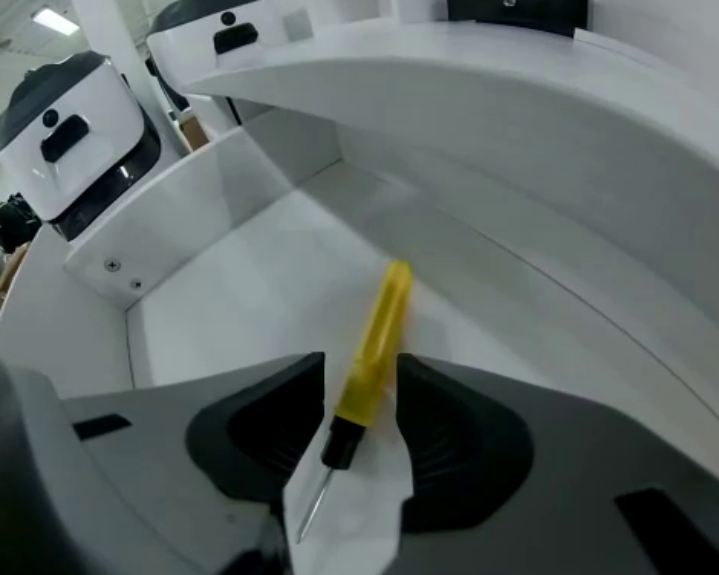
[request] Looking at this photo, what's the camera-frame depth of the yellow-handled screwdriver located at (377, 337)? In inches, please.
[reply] 4.6 inches
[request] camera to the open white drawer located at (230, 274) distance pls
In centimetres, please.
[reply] 17.1 centimetres
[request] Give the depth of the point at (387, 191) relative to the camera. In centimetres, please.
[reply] 18.9 centimetres
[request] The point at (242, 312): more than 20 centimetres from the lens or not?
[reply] Nope
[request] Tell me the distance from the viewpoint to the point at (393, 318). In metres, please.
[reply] 0.123 metres
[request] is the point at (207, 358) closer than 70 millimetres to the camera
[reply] Nope
